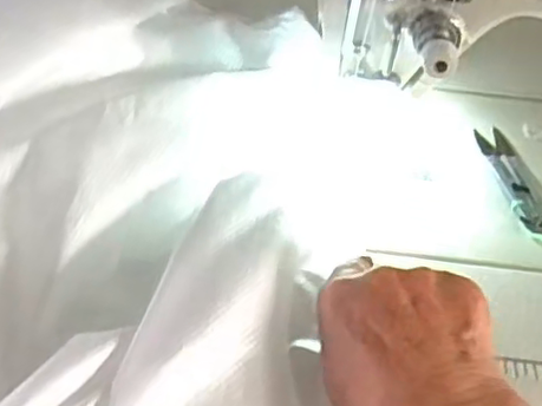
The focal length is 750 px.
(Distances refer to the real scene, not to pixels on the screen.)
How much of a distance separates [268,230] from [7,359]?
136mm

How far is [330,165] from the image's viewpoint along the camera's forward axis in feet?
1.52

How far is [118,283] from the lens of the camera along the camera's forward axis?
0.39 metres

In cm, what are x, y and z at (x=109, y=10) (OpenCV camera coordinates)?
(-10.1, -12.1, 47.3)

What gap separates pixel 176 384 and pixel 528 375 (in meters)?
0.18

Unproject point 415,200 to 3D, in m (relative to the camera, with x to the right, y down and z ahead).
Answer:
(0.088, -0.002, 0.457)

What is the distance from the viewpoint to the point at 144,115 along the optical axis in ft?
1.40

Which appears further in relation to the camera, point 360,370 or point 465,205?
point 465,205

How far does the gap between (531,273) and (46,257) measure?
0.862 feet

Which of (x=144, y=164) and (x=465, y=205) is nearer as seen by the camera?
(x=144, y=164)

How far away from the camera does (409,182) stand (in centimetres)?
46.8

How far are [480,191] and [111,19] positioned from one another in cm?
25.3

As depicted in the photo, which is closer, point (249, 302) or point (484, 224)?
point (249, 302)

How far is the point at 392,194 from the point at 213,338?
0.18 m

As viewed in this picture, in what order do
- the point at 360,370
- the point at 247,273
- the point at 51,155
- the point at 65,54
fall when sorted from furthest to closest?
1. the point at 65,54
2. the point at 51,155
3. the point at 247,273
4. the point at 360,370

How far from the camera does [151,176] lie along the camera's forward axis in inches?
16.11

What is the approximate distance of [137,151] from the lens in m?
0.41

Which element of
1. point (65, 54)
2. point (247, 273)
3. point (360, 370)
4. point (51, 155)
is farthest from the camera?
point (65, 54)

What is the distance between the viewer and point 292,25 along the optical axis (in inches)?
19.84

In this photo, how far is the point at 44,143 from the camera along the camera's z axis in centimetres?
39.2

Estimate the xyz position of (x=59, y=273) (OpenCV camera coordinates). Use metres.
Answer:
(-0.101, 0.034, 0.362)

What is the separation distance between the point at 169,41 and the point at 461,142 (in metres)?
0.20

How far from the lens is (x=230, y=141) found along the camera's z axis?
447mm
